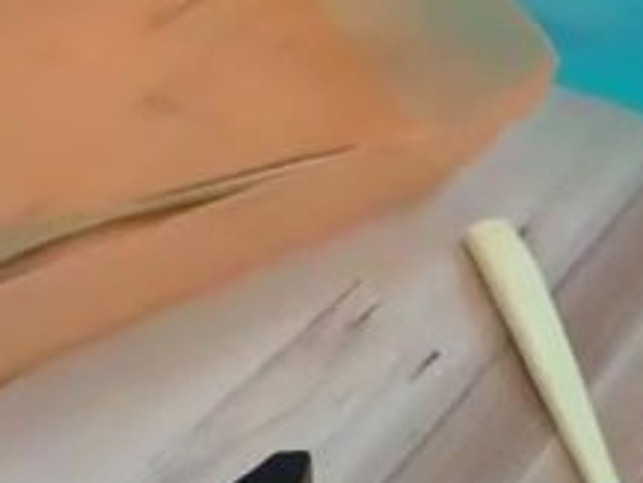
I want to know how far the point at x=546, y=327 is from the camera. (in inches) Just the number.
13.5
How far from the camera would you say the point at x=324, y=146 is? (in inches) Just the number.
14.4
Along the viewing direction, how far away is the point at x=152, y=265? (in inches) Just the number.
11.0
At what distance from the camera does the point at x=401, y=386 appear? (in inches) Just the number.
12.5
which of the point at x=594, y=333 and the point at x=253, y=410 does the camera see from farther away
point at x=594, y=333
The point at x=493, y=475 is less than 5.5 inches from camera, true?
nope
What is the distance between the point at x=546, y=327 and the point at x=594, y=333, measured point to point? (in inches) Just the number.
1.1
